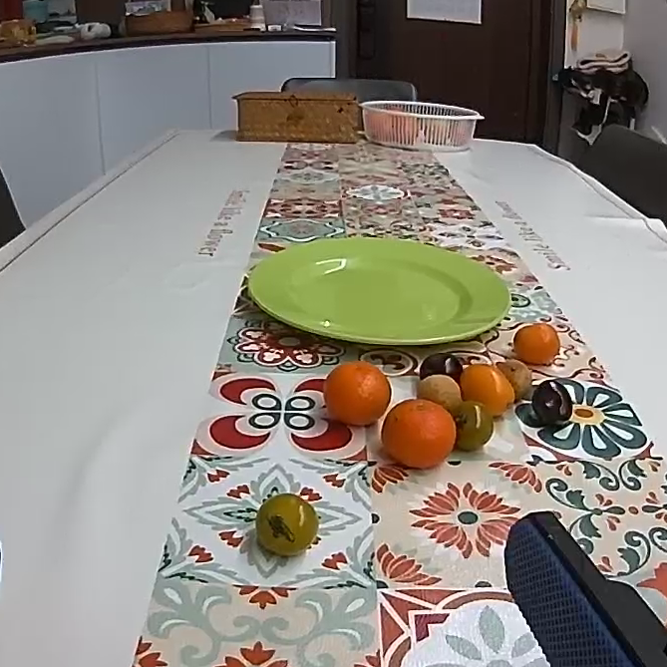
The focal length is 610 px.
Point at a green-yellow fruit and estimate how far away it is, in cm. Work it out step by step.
Position in the image: (289, 524)
Edges: (255, 524), (318, 524)
Size in pixels = 318 - 255 = 63 px
Real size ≈ 2.9 cm
Distance from the camera = focal length × real size / size in pixels = 610 × 2.9 / 63 = 28.1 cm
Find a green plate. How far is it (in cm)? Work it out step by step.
Position in the image: (356, 290)
Edges: (248, 285), (509, 297)
Size in pixels = √((509 - 248)² + (297 - 285)²) = 261 px
Real size ≈ 21.9 cm
Distance from the camera = focal length × real size / size in pixels = 610 × 21.9 / 261 = 51.2 cm
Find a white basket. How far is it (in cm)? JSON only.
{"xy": [400, 124], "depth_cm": 118.9}
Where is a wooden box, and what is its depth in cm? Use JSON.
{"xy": [267, 115], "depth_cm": 123.6}
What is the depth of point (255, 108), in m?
1.24
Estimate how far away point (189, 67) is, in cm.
210.8
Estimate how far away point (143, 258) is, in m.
0.63
